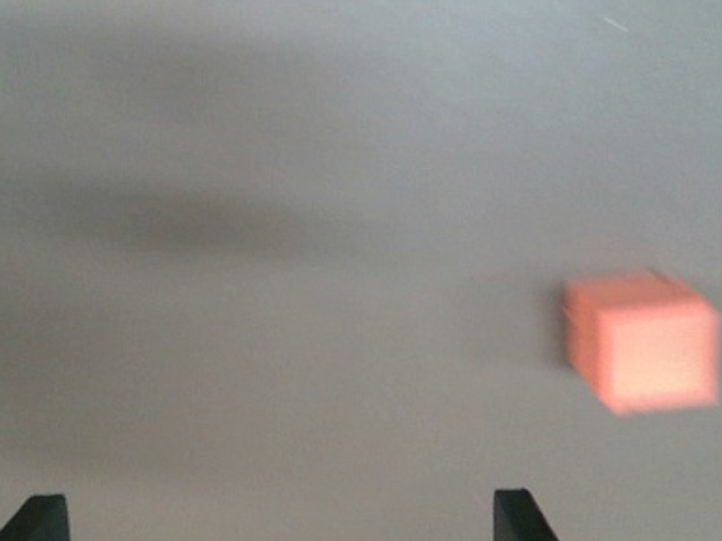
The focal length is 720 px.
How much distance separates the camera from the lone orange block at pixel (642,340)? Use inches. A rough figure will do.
About 16 inches.
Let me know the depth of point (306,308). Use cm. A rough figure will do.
About 47 centimeters.
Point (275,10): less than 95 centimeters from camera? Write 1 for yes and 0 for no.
1
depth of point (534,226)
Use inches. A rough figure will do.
About 18 inches.
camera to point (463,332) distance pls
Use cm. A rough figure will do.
About 48 centimeters.
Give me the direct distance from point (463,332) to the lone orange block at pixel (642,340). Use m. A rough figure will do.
About 0.11 meters.
